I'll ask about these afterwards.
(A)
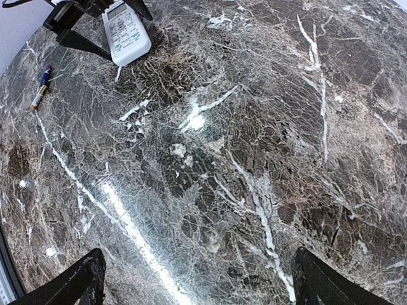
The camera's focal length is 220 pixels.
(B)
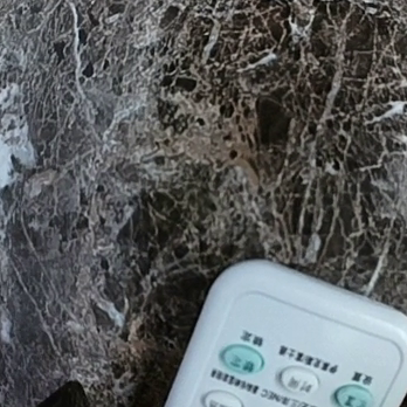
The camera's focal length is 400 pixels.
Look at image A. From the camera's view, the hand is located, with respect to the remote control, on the right.
